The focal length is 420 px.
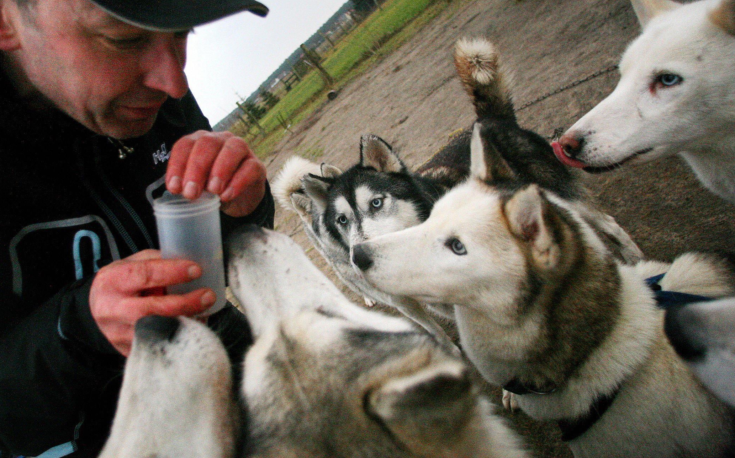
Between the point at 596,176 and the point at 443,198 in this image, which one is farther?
the point at 596,176

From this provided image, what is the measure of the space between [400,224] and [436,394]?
212cm

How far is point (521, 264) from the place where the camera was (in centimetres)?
174

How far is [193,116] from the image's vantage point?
85.9 inches

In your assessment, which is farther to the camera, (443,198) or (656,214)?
(656,214)

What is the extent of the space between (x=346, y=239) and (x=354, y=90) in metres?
15.2

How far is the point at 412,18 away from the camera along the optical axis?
71.2ft

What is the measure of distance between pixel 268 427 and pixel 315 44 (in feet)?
201

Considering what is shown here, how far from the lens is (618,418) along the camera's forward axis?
160 centimetres

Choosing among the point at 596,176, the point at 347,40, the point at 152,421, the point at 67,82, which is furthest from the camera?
the point at 347,40

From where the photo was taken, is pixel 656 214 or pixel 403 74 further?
pixel 403 74

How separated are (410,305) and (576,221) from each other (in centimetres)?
153

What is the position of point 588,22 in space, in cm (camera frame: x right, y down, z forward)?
(335, -316, 666)

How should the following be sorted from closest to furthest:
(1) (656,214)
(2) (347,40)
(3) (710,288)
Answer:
(3) (710,288)
(1) (656,214)
(2) (347,40)

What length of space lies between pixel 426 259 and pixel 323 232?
7.21ft

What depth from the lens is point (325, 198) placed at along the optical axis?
3.76 meters

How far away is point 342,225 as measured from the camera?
3503 mm

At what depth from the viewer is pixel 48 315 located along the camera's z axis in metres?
1.22

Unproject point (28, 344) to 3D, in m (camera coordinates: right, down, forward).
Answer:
(-1.02, 0.35, 1.18)

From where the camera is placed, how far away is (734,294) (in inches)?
63.0

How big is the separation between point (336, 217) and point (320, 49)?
1840 inches

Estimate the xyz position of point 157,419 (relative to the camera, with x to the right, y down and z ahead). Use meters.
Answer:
(-0.56, 0.50, 1.07)

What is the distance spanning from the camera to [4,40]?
1275mm
